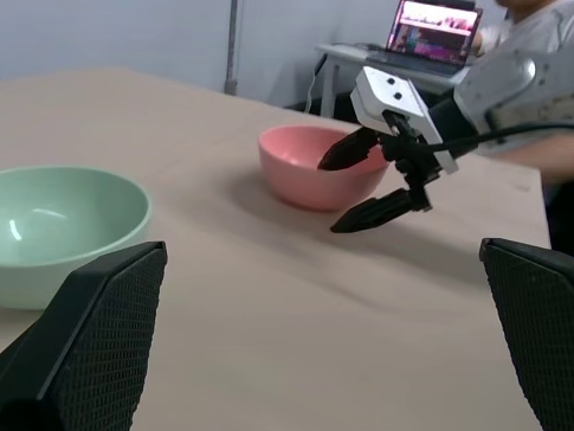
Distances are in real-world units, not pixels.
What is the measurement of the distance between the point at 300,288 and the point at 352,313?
0.140ft

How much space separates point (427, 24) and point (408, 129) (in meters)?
1.359

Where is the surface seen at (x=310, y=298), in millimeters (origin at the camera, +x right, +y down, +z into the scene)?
(17, 60, 338)

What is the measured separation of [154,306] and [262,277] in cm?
26.0

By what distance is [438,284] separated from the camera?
0.374 metres

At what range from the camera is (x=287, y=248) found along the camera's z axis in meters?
0.393

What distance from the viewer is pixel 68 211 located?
0.362 m

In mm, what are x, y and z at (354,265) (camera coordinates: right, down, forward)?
(55, 41, 382)

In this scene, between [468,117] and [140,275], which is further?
[468,117]

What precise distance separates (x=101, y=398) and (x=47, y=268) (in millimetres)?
214

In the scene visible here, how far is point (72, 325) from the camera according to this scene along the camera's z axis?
2.52 inches

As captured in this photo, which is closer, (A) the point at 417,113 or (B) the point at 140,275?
(B) the point at 140,275

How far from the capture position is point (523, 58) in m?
0.346

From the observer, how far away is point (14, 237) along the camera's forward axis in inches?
13.31

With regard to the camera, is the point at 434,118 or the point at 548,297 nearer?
the point at 548,297

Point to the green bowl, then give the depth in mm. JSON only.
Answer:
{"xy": [32, 232], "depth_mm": 347}

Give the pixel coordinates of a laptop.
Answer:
(432, 27)

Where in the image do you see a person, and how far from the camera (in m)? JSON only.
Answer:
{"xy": [567, 13], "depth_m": 0.865}

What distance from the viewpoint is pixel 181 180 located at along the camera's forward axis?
48.8cm

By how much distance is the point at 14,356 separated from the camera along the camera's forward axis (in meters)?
0.060
